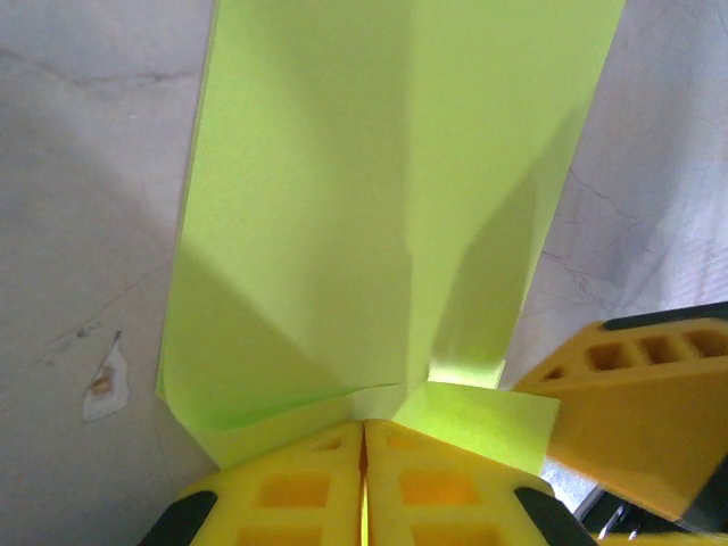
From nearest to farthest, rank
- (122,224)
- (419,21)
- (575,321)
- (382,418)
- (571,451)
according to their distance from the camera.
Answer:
(122,224), (419,21), (382,418), (571,451), (575,321)

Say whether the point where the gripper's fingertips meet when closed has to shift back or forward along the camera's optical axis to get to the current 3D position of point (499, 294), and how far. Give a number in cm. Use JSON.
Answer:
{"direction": "forward", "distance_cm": 2.3}

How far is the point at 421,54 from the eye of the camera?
7.5 centimetres

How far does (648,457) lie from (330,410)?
89 millimetres

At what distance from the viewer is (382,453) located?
74 millimetres

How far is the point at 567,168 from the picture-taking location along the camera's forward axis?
121 mm

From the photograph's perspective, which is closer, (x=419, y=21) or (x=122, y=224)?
(x=122, y=224)

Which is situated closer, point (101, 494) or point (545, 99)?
point (101, 494)

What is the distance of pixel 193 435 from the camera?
2.63 inches

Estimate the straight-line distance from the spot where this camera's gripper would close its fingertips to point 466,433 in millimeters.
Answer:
38

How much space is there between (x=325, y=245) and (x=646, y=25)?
0.408ft

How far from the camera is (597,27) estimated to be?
11.0 centimetres

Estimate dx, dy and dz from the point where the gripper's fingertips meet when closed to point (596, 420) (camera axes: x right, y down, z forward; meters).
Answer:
(0.059, 0.002, 0.019)

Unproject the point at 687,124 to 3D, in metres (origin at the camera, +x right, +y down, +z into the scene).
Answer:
(0.134, -0.061, 0.179)

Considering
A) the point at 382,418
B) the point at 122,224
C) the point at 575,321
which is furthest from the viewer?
the point at 575,321

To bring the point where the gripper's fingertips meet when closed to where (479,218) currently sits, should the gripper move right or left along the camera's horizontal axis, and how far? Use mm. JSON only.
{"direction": "right", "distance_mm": 27}

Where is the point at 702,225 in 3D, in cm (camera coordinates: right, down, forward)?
(19.3, -2.7, 24.7)

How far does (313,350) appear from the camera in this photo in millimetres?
78

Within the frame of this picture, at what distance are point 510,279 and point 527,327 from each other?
0.078 feet

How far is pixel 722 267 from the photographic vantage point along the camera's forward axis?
332 mm

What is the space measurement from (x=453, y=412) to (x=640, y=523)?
0.284 metres

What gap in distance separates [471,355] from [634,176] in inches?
3.81

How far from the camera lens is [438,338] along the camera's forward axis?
10.3cm

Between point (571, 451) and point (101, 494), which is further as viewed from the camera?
point (571, 451)

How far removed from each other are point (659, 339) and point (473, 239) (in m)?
0.060

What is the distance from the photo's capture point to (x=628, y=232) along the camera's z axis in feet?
0.555

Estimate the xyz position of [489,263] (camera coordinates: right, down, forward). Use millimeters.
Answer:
(32, -3, 108)
